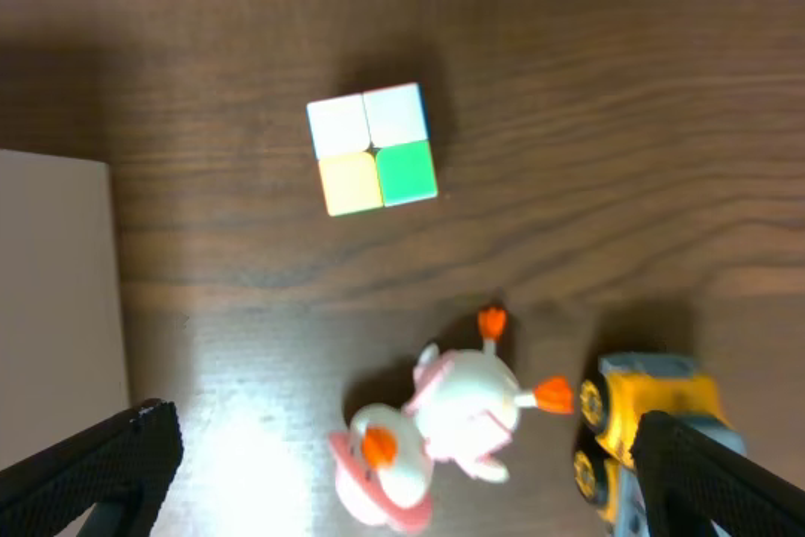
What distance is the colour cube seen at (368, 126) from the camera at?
21.2 centimeters
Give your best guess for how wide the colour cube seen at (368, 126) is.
4.9 centimeters
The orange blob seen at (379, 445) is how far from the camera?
23.3 centimeters
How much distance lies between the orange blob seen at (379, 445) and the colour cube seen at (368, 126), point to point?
14.9 centimeters
